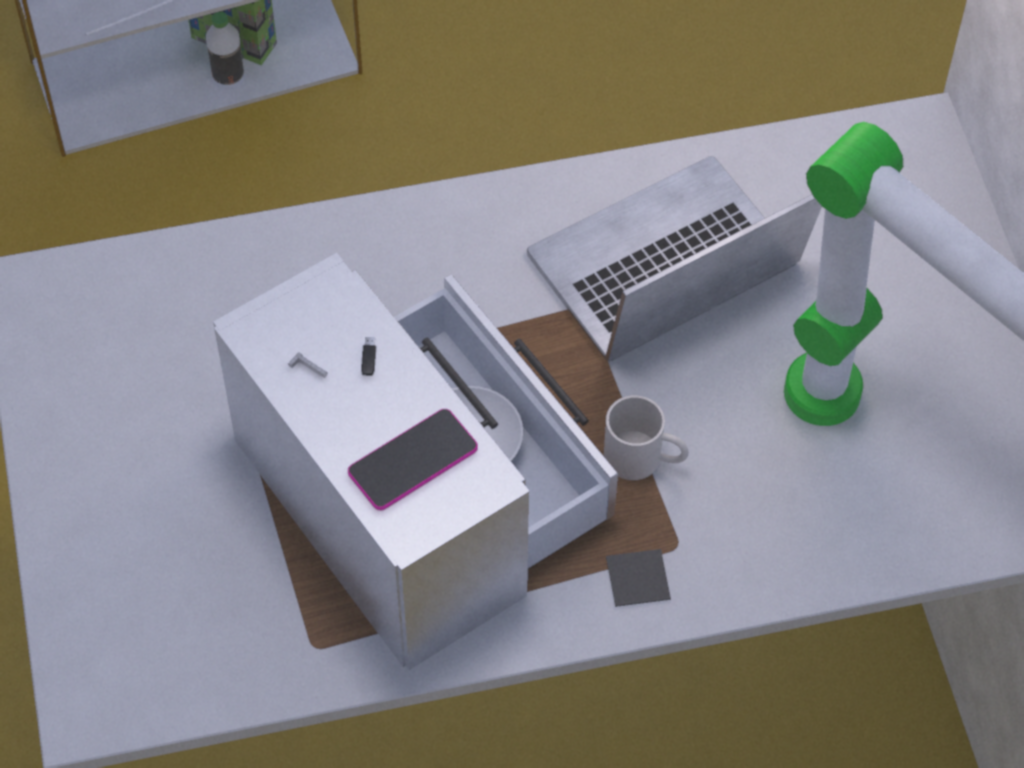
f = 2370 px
Depth of the tile located at (638, 577) from the viewer?
(A) 9.8 ft (B) 5.7 ft
Answer: A
How far from the camera would you say the mug located at (638, 438) is?
(A) 5.7 ft (B) 10.1 ft
Answer: B
What's the camera's distance to the phone located at (412, 459)?
(A) 9.0 ft (B) 5.0 ft
Answer: A
Is pixel (266, 81) nearer to the point the photo was taken from than the laptop located at (661, 241)?
(A) No (B) Yes
Answer: A
Quick one: depth of pixel (827, 337)?
(A) 9.6 ft (B) 19.9 ft
Answer: A
